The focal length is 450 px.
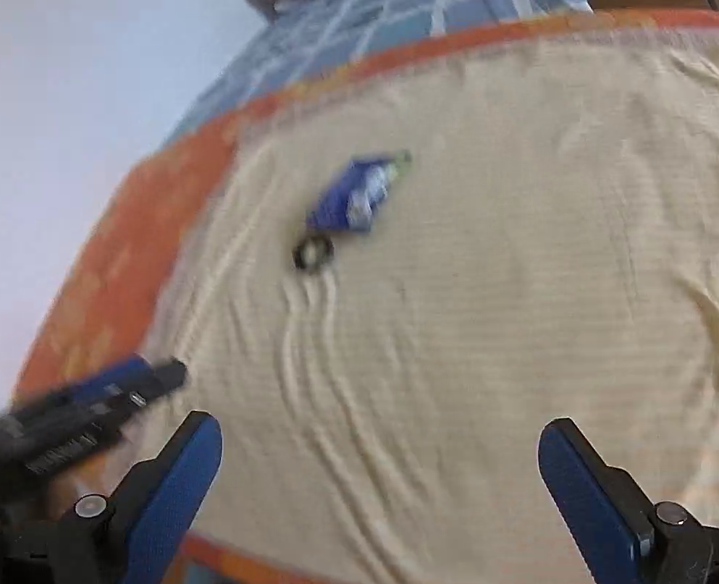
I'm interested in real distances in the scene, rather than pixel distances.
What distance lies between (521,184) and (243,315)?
0.25m

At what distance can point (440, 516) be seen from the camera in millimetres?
213

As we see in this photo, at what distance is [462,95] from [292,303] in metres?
0.26

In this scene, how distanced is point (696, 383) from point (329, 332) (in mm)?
240

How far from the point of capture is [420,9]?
715 millimetres

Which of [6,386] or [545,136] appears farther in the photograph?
[6,386]

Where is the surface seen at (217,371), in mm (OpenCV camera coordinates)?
(-118, 66, 353)

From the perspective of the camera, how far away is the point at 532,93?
359mm

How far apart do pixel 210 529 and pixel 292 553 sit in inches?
2.97

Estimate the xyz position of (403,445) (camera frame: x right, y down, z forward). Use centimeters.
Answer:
(2.5, 8.8, 24.5)

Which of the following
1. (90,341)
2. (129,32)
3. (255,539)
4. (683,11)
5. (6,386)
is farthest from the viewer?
(129,32)

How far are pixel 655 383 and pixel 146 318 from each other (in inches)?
19.81

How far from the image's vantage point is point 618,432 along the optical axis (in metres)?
0.19

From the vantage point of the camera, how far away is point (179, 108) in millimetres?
1068

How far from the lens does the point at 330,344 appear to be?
311 mm

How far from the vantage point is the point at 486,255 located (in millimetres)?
289

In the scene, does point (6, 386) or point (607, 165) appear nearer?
point (607, 165)

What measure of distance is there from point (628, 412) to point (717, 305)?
0.08 meters

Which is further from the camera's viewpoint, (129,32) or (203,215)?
(129,32)

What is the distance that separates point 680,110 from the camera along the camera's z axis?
26.9cm

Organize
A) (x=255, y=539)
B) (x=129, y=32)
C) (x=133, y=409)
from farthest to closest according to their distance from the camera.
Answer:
(x=129, y=32)
(x=255, y=539)
(x=133, y=409)

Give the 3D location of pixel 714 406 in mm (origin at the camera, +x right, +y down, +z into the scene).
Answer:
(179, 58, 167)

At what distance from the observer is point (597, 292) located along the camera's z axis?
0.24m
